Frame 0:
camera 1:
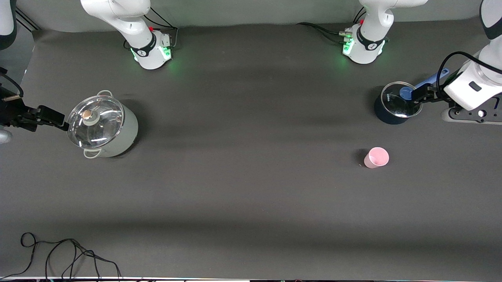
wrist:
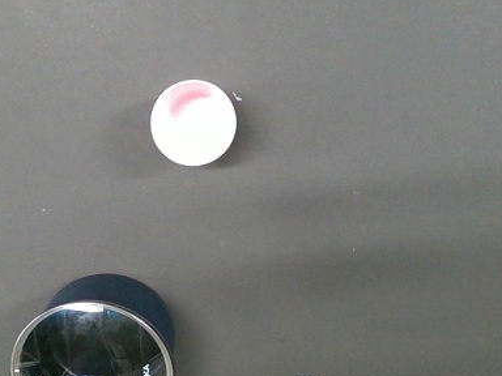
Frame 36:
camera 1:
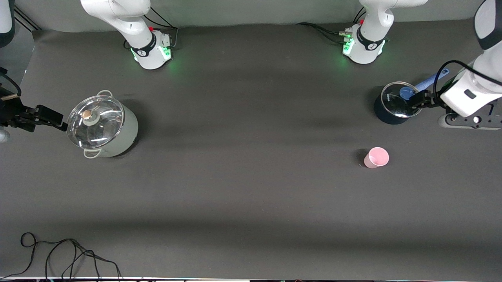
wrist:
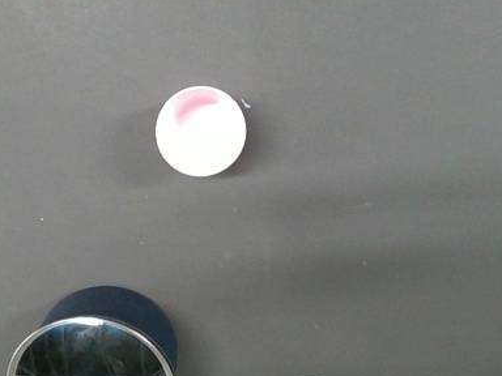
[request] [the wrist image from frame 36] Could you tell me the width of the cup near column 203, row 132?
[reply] Approximately 77 millimeters.
